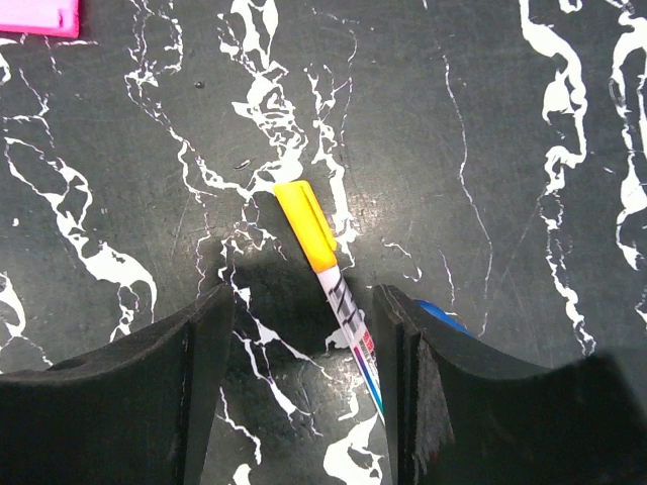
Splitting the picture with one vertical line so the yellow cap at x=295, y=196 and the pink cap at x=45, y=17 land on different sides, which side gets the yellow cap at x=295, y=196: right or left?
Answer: Right.
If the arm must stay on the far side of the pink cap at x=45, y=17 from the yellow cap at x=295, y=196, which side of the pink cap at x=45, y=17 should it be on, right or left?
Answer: Left.
